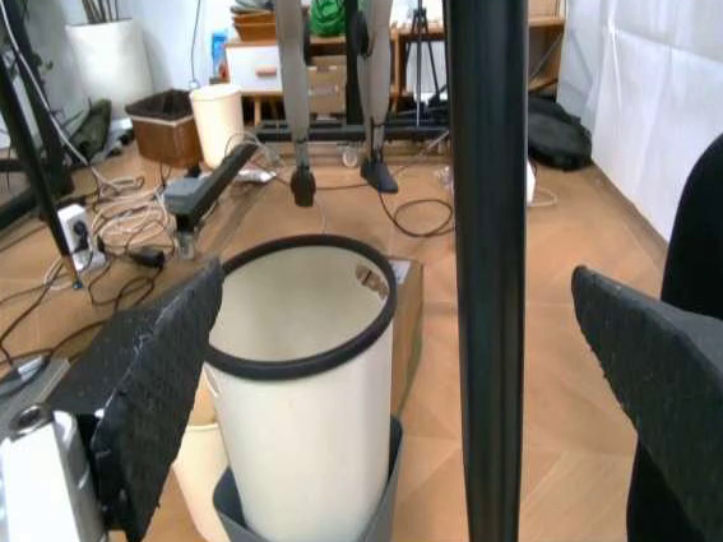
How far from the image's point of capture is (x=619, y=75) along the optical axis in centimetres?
148.1

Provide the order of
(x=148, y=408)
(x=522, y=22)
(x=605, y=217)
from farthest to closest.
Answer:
(x=605, y=217), (x=522, y=22), (x=148, y=408)

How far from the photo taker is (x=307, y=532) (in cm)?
45.8

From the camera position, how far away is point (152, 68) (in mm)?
2695

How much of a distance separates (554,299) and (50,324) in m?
1.489

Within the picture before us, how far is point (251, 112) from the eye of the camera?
2.522 m

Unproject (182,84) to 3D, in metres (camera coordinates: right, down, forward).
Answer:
(-1.185, -0.926, 2.696)

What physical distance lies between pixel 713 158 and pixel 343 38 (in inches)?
83.04

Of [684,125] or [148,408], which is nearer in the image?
[148,408]

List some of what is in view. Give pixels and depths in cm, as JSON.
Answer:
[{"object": "table leg", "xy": [485, 254], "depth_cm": 28.3}]

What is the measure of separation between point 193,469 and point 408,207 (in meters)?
1.226

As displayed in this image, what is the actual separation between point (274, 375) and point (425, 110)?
78.76 inches

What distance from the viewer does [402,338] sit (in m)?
0.852

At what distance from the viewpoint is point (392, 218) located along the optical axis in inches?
63.71

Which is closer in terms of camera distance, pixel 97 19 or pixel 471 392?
pixel 471 392

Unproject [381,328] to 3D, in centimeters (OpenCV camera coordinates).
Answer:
(1.9, 4.1, 40.1)

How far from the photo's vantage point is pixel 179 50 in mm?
2641

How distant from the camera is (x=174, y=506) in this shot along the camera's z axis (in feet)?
2.547
